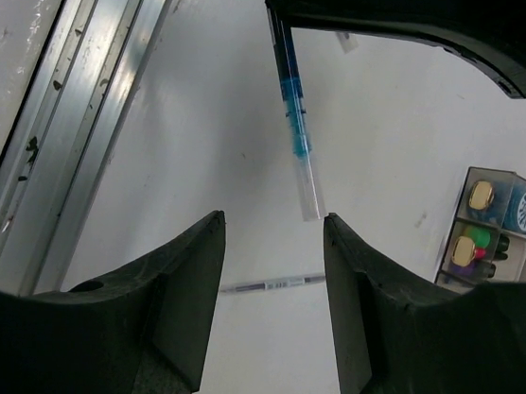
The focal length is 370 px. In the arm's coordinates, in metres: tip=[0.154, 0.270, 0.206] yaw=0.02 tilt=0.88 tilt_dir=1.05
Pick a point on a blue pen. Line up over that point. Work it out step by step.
Blue pen: at (294, 103)
Where the gripper would land: (160, 166)
Gap right in the image ≈ 0.021 m
Gap up in the image ≈ 0.048 m
Image right, in the arm's axes = (cos(yaw), sin(yaw)) = (cos(0.02), sin(0.02)) = (1.000, 0.020)
Image up, in the arm's axes = (-sin(yaw), cos(yaw)) = (-0.020, 1.000)
Move = gap right · image right + gap up · image up = 0.021 · (1.000, 0.020) + 0.048 · (-0.020, 1.000) = (0.020, 0.048) m
Goal = tip + move = (0.154, 0.270) + (0.020, 0.048) = (0.174, 0.318) m
Distance to move = √(0.020² + 0.048²) = 0.052 m
Lined up to begin with (within 0.02 m)? 0.052 ≥ 0.02, so no
